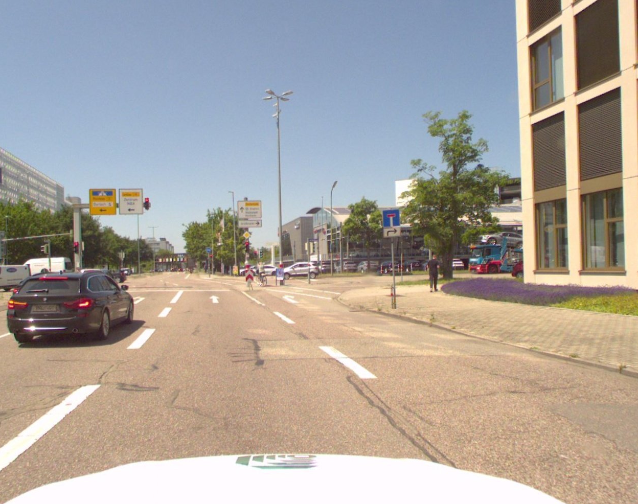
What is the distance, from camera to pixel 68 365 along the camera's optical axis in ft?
24.6

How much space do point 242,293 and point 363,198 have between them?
28308 millimetres

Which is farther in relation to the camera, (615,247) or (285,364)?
(615,247)

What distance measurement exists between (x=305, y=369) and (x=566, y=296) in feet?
41.9

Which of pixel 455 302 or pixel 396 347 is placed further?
pixel 455 302

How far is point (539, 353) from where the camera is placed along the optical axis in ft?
30.4

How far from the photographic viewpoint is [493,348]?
9.53 m

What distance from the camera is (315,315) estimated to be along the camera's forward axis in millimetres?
15408

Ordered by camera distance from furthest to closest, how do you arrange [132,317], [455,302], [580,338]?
[455,302], [132,317], [580,338]

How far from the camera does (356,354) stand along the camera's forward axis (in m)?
8.61

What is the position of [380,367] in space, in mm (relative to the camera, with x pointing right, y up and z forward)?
(863, -1700, 7481)

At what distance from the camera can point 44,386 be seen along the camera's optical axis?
20.0 ft

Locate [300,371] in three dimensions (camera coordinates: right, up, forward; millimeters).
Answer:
(-309, -1693, 7035)

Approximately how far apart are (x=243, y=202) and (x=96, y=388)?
2934 cm

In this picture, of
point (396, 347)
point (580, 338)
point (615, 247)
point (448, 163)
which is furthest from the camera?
point (448, 163)

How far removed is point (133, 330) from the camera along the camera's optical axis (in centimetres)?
1162

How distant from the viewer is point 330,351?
29.4ft

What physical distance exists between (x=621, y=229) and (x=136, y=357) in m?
18.4

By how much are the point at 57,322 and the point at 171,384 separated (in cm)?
391

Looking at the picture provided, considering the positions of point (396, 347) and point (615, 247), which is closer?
point (396, 347)

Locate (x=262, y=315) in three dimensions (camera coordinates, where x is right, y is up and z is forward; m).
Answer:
(-1.85, -1.96, 15.27)

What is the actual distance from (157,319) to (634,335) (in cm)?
1150

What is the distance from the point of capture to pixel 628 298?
1508 cm
